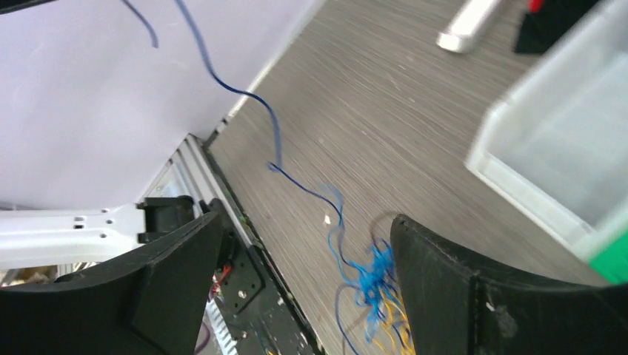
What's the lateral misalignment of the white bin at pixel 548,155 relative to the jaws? Right by 228 millimetres
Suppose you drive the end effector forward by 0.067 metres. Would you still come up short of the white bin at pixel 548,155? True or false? True
